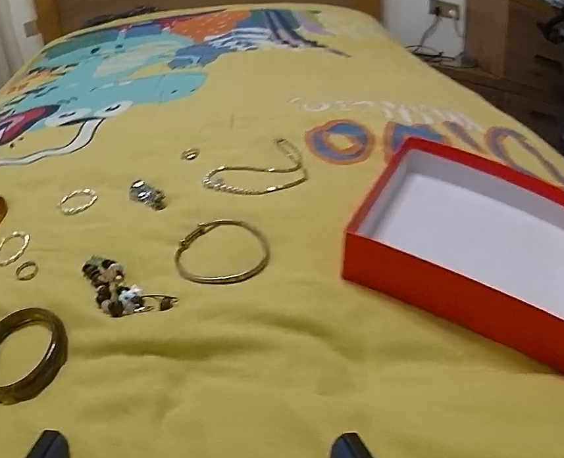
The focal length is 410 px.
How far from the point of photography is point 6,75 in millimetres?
1664

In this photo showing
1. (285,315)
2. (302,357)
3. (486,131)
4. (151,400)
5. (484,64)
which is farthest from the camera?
(484,64)

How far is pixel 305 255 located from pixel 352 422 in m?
0.139

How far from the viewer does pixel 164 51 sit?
1.103 m

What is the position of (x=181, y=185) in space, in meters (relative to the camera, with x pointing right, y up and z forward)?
(-0.093, 0.043, 0.378)

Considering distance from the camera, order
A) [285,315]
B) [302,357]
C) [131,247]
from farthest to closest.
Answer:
[131,247] > [285,315] > [302,357]

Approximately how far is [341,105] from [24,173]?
44.5 cm

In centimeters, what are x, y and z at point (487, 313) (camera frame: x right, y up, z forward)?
(13.0, -4.4, 22.6)

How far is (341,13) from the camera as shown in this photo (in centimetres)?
139.3

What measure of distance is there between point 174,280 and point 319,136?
10.90 inches

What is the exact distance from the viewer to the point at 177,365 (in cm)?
21.4

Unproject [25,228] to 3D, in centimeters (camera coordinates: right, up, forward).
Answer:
(-24.4, 1.2, 33.9)

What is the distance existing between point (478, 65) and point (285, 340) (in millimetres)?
1923

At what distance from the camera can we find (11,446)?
0.526 feet

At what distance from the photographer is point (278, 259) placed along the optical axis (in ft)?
0.950

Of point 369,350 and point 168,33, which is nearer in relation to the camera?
point 369,350

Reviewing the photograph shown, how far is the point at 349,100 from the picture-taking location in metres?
0.616

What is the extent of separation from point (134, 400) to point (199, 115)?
1.423 ft

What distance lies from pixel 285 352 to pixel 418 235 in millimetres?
161

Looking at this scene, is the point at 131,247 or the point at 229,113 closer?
the point at 131,247

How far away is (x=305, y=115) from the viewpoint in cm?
53.3

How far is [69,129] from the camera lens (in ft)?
1.822

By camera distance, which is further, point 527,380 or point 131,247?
point 131,247
